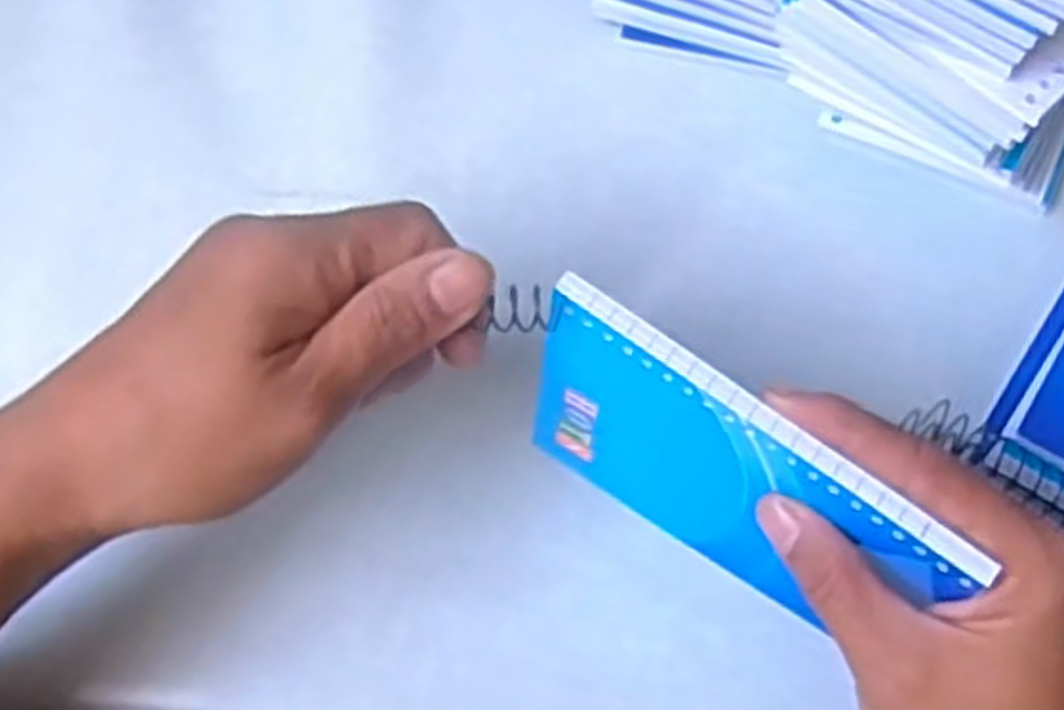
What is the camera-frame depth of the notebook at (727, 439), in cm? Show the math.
Edges: (549, 298), (983, 594)
Real size across the line of sight ≈ 14.5 cm
Size in the image = √((983 − 549)² + (594 − 298)²) = 525 px
Focal length ≈ 1170 px
Distance from the camera = focal length × real size ÷ size in the image = 1170 × 14.5 ÷ 525 = 32.3 cm
